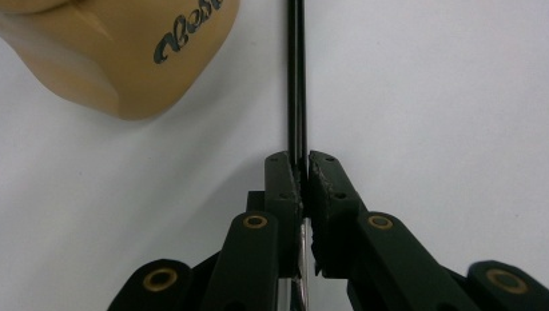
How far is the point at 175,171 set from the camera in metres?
0.116

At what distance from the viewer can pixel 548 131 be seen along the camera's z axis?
0.383ft

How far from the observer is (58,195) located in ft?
0.376

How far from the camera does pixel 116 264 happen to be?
0.364 feet

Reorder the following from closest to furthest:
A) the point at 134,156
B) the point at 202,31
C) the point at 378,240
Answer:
1. the point at 378,240
2. the point at 202,31
3. the point at 134,156

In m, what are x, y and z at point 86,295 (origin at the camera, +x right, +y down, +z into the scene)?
(-0.072, 0.054, 0.109)

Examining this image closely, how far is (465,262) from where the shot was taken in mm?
110

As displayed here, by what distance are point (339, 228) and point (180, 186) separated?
68mm

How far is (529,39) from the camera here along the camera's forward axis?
0.401 feet

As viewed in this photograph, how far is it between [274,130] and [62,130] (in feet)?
0.287

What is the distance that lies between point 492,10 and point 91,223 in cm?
18.9

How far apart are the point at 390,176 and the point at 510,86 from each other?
0.064 m

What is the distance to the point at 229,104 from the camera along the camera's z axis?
11.9 cm

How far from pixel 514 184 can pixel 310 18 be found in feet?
0.352

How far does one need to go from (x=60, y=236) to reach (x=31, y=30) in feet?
0.271

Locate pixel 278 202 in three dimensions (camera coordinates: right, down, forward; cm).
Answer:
(0.1, 1.2, 7.3)

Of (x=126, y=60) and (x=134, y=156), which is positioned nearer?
(x=126, y=60)

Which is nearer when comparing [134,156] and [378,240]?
[378,240]

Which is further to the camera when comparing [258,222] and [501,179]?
[501,179]

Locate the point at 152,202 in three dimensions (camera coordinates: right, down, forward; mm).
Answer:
(-48, 18, 114)

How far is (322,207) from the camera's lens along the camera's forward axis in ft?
0.253

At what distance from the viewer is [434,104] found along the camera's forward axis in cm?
11.9

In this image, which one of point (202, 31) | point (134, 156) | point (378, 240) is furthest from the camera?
point (134, 156)
